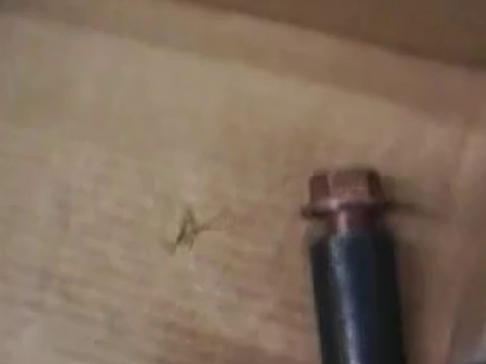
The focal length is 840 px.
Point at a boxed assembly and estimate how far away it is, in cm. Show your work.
Location: (355, 320)
Edges: (321, 353), (404, 344)
Apparent size = √((404 − 321)² + (353 − 344)²) = 83 px
Physical size ≈ 1.7 cm
Depth = focal length × physical size / apparent size = 840 × 1.7 / 83 = 17.2 cm
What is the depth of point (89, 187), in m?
0.190
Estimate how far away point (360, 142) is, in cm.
18.7
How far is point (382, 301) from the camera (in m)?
0.171
